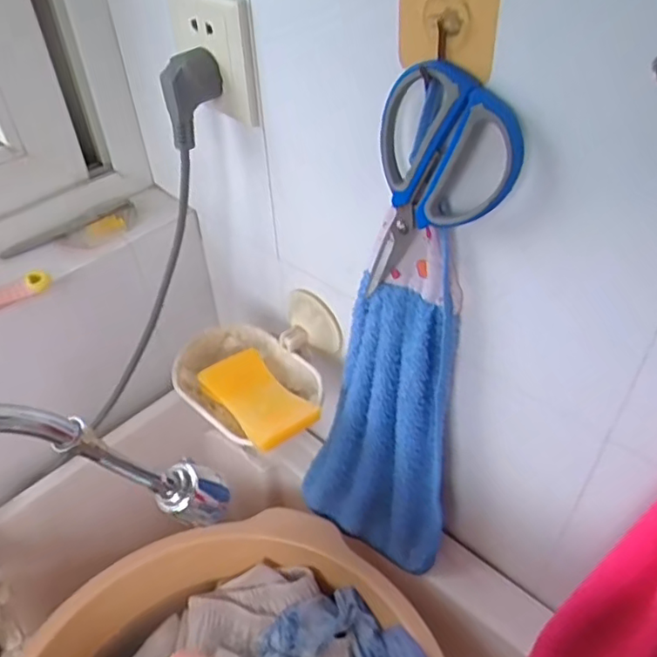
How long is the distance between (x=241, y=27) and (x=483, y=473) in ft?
1.253

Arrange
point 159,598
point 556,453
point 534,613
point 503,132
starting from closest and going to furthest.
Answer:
1. point 503,132
2. point 556,453
3. point 534,613
4. point 159,598

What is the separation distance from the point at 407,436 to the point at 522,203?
0.219m

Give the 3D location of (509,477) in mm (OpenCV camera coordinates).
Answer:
(140, 116, 463)

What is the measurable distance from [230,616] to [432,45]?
1.732ft

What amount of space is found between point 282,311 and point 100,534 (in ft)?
0.988

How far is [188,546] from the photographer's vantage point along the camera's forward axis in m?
0.597

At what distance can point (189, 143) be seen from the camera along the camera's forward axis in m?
0.465

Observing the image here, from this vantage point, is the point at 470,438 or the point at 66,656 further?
the point at 66,656

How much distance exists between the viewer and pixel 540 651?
1.444ft

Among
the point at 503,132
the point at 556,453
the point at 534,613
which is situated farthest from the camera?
the point at 534,613

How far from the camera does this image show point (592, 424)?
38.0 centimetres

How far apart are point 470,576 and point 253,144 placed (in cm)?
43.5

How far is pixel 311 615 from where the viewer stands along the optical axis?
1.831 ft

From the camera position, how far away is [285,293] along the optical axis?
1.830 feet

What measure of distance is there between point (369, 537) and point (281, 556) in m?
0.093

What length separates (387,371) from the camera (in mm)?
453

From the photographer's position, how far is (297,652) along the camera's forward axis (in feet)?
1.782

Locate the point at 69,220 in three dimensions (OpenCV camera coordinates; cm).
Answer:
(-24.8, -10.4, 57.0)

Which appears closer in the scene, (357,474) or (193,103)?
(193,103)

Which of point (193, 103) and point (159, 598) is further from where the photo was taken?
point (159, 598)

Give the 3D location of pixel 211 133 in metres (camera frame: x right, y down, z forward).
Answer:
(-0.100, -0.166, 0.509)

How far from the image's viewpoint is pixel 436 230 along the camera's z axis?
1.201 feet
